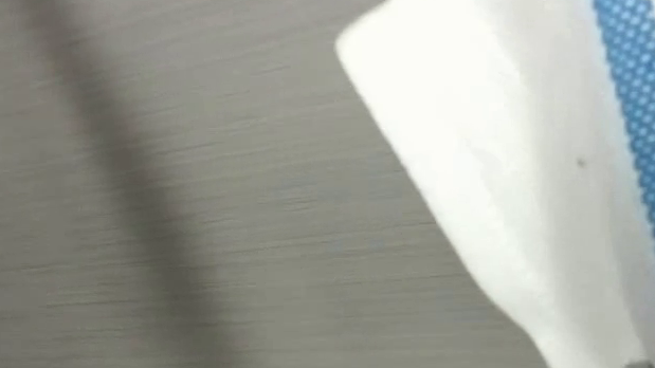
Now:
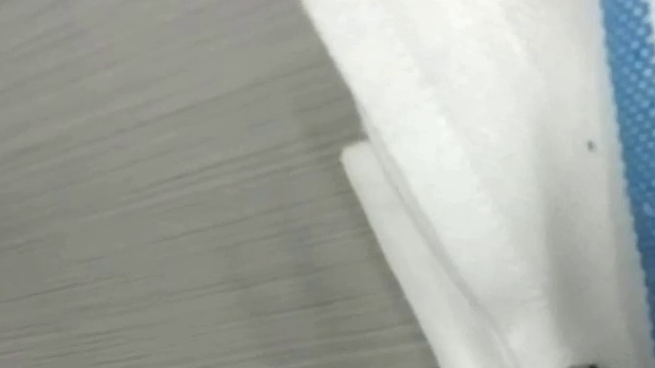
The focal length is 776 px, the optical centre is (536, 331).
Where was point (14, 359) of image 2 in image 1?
[307, 121]
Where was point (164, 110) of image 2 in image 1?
out of view
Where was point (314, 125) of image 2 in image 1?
out of view
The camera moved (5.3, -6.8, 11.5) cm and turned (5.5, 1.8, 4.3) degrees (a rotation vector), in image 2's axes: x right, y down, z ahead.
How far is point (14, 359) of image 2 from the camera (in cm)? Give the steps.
Match in image 1: (307, 121)
Lens distortion: small
With the camera's turn undone = (307, 121) rotated by (-5.5, -1.8, -4.3) degrees = (273, 216)
Shift in x = 273 - 14 = 259 px
Pixels from centre = 273 - 536 = -263 px
Depth = (focal length * move right - pixels from centre * move ahead) / shift = (776 * 5.3 - (-263) * 11.5) / 259 = (4112.8 - (-3024.5)) / 259 = 7137.3 / 259 = 27.6 cm
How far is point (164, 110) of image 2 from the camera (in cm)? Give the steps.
Match in image 1: out of view, so can't triangulate
Estimated depth ~ 21.2 cm
